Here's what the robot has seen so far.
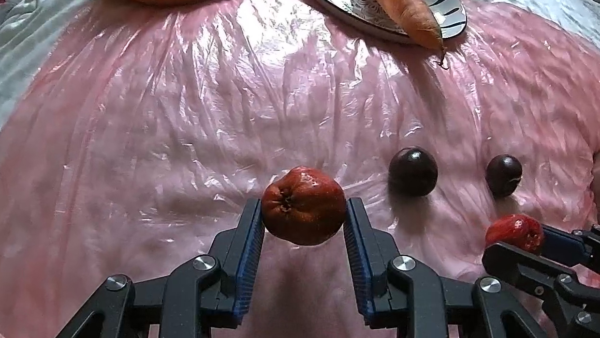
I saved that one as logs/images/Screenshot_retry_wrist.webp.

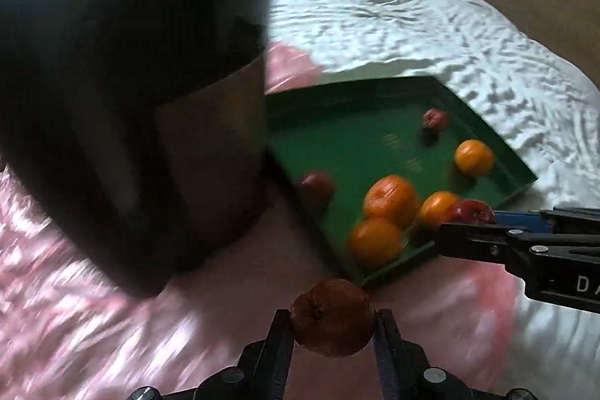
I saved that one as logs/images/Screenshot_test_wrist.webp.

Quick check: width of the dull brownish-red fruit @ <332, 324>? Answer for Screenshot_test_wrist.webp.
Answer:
around 31 mm
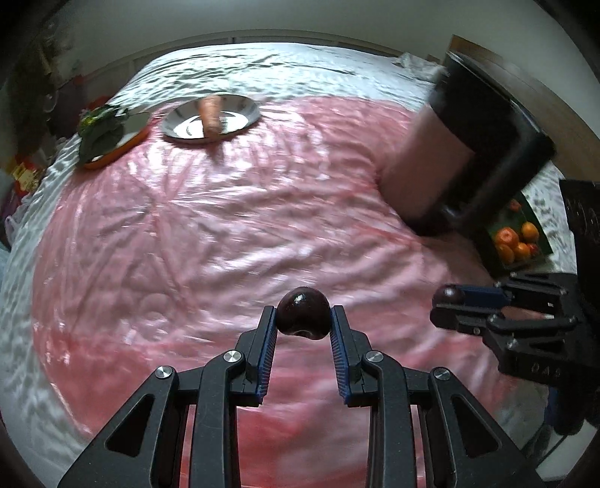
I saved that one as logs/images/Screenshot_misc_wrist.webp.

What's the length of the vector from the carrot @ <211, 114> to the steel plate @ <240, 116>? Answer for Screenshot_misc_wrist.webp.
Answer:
around 93 mm
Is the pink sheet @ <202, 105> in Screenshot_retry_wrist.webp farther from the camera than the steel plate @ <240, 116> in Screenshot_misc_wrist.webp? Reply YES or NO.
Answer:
NO
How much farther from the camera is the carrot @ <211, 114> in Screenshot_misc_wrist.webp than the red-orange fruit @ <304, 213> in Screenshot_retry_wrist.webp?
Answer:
192 mm
